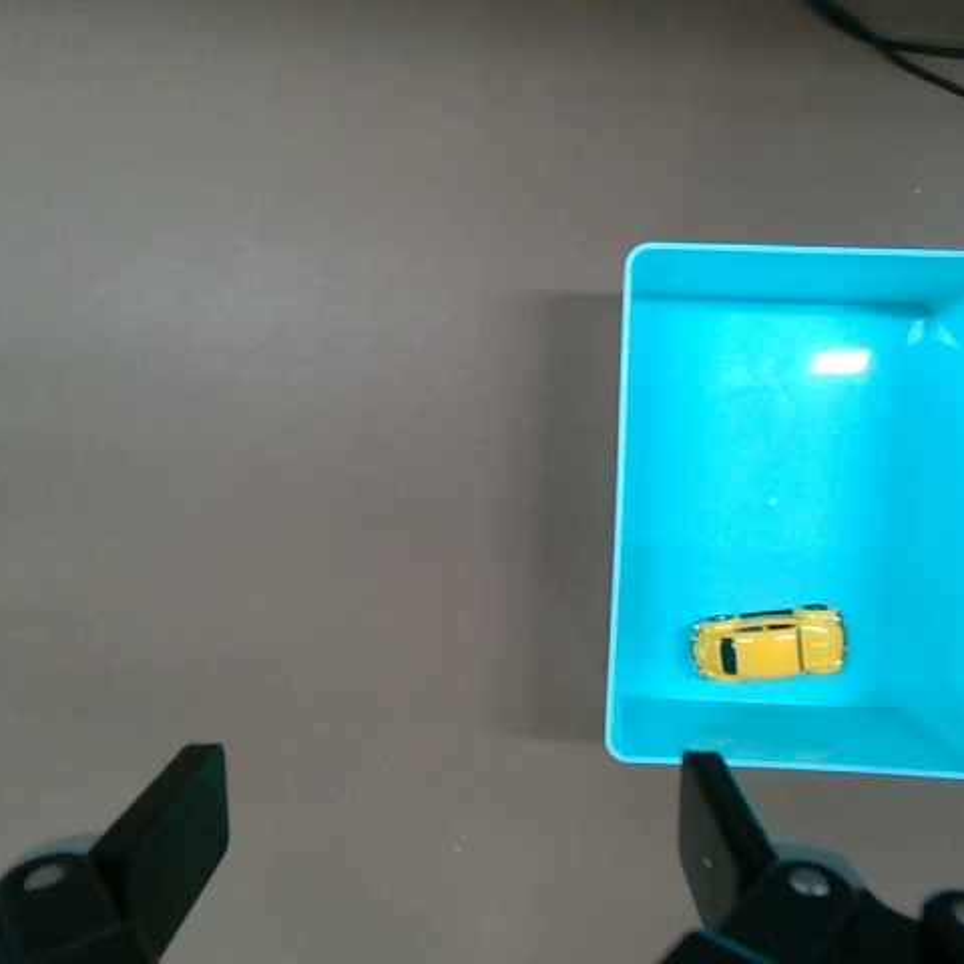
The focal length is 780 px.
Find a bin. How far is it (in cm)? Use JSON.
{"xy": [808, 444], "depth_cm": 56.5}
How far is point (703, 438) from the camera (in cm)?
56.9
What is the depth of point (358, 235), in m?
0.578
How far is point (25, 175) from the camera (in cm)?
59.1
